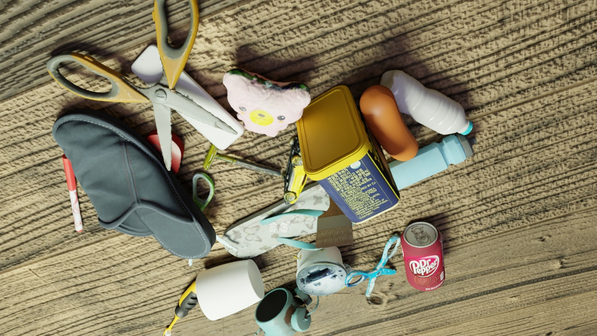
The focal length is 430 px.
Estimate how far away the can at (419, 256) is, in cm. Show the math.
Edges: (419, 221), (425, 291)
Physical size across the line of sight ≈ 11.3 cm
Size in the image = √((425 - 419)² + (291 - 221)²) = 70 px
Distance from the camera = focal length · physical size / size in the image = 430 · 11.3 / 70 = 69.4 cm
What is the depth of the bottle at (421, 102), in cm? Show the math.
Edges: (380, 80), (470, 130)
Physical size across the line of sight ≈ 12.8 cm
Size in the image = √((470 - 380)² + (130 - 80)²) = 103 px
Distance from the camera = focal length · physical size / size in the image = 430 · 12.8 / 103 = 53.4 cm
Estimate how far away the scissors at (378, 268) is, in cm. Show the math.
Edges: (345, 285), (400, 237)
Physical size across the line of sight ≈ 12.1 cm
Size in the image = √((400 - 345)² + (285 - 237)²) = 73 px
Distance from the camera = focal length · physical size / size in the image = 430 · 12.1 / 73 = 71.3 cm
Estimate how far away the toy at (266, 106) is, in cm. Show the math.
Edges: (222, 81), (310, 101)
Physical size across the line of sight ≈ 10.8 cm
Size in the image = √((310 - 222)² + (101 - 81)²) = 90 px
Distance from the camera = focal length · physical size / size in the image = 430 · 10.8 / 90 = 51.6 cm
